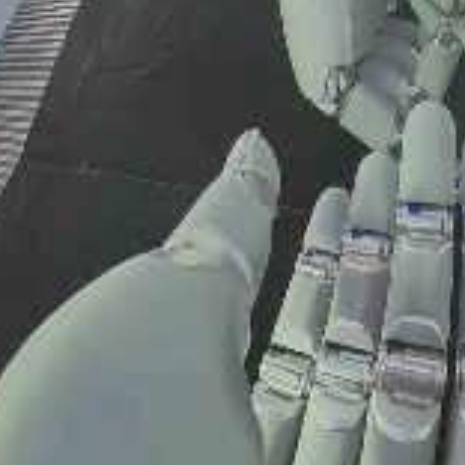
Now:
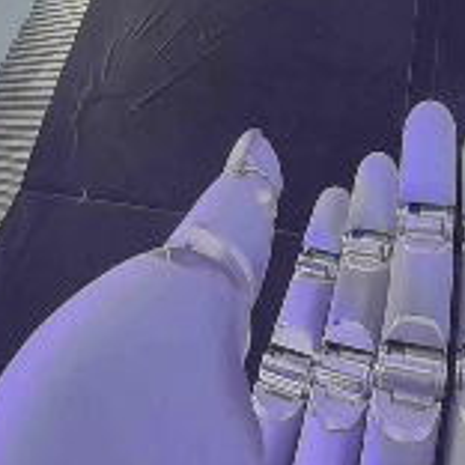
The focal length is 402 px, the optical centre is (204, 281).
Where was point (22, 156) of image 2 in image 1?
[23, 126]
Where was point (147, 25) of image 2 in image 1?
out of view
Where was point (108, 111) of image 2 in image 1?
[110, 83]
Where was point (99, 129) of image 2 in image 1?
[101, 101]
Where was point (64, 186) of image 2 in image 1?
[64, 156]
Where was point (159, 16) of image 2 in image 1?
out of view
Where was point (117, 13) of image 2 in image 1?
out of view
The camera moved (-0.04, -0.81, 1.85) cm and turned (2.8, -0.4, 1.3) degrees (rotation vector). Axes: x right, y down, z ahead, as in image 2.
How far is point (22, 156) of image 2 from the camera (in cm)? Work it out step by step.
Same point in image 1: (23, 126)
Lens distortion: too large to triangulate
Depth: about 120.5 cm
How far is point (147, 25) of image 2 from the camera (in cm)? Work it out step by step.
Same point in image 1: out of view, so can't triangulate
Depth: about 110.7 cm
